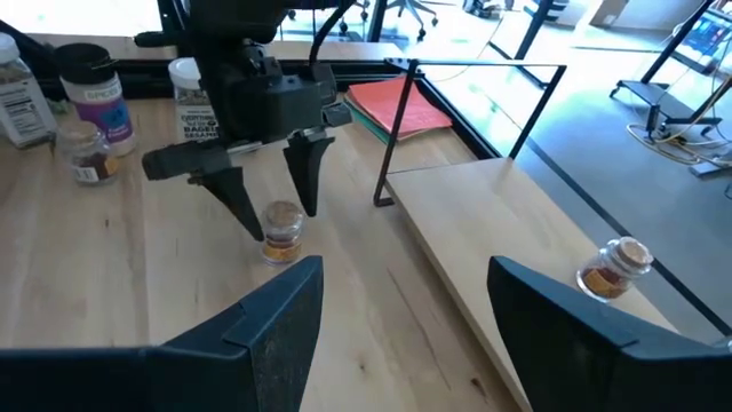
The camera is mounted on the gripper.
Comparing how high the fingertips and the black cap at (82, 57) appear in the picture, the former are lower.
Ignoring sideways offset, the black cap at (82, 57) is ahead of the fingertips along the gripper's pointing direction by 0.285 m.
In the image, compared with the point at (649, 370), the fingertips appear higher.
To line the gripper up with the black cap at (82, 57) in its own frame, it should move 0.291 m left and 0.066 m up.
